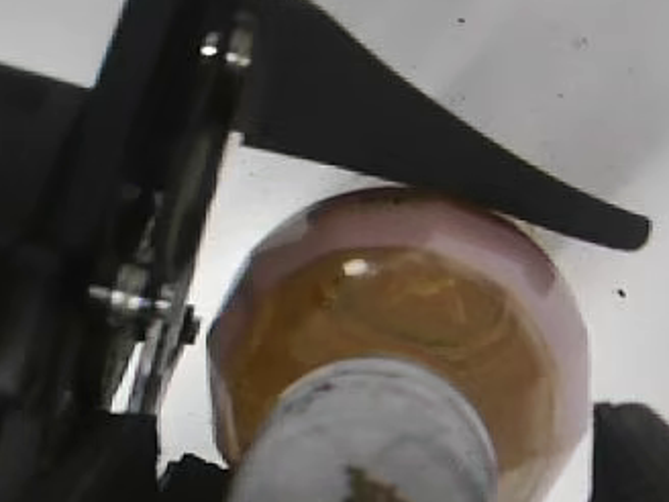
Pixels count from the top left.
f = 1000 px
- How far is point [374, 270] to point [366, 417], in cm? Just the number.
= 4.4
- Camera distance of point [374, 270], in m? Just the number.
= 0.144
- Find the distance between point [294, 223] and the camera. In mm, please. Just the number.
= 161
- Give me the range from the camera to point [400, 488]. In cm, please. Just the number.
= 10.2
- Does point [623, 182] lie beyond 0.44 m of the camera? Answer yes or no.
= no
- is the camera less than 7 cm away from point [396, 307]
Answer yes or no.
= no
